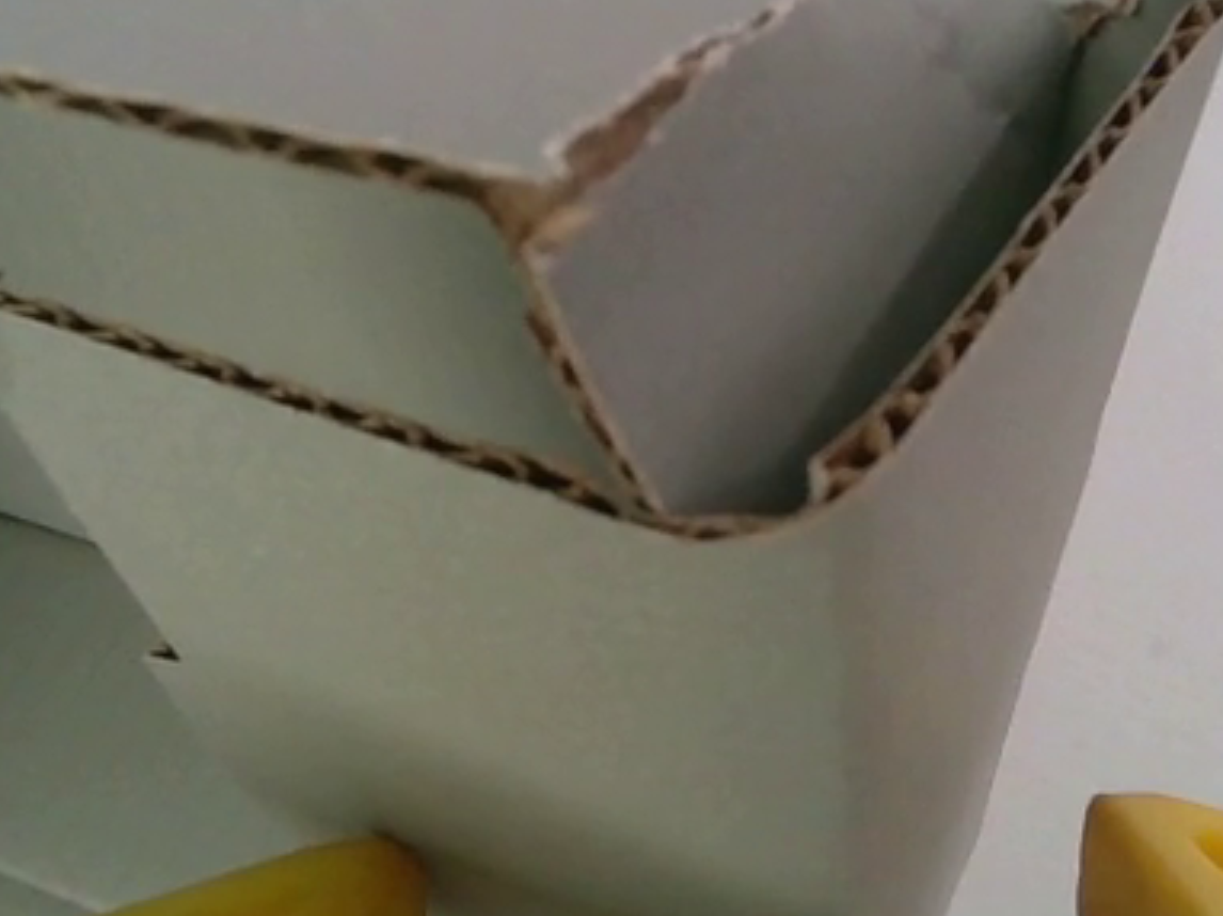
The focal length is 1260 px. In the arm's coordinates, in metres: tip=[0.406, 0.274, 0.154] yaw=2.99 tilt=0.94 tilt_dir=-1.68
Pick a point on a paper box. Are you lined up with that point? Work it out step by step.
Paper box: pixel (638, 651)
Spot straight below the gripper: (720, 867)
Error right in the image ≈ -0.002 m
Error up in the image ≈ 0.007 m
Image right, in the arm's axes = (cos(yaw), sin(yaw)) = (cos(2.99), sin(2.99)) = (-0.989, 0.151)
Image up, in the arm's axes = (-sin(yaw), cos(yaw)) = (-0.151, -0.989)
Move = error right × image right + error up × image up = -0.002 × (-0.989, 0.151) + 0.007 × (-0.151, -0.989) = (0.001, -0.007) m
Goal = tip + move = (0.406, 0.274) + (0.001, -0.007) = (0.407, 0.267) m
Distance to move = √(0.001² + (-0.007)²) = 0.007 m
Lined up (within 0.02 m)? 0.007 < 0.02, so yes
